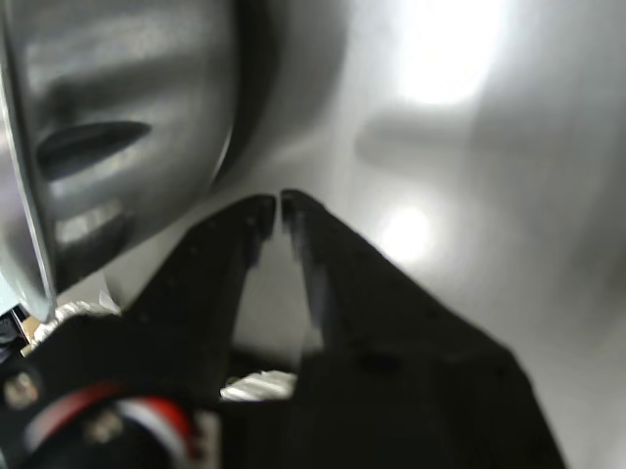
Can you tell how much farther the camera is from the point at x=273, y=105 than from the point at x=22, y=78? 8.3 cm.
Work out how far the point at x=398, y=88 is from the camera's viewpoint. 12.5 cm.
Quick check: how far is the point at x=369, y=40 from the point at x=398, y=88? 1.8 cm.
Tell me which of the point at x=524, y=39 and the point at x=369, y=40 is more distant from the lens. The point at x=369, y=40.
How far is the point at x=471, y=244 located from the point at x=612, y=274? 5.5 cm.
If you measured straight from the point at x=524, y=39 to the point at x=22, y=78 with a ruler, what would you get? 13.1 cm.
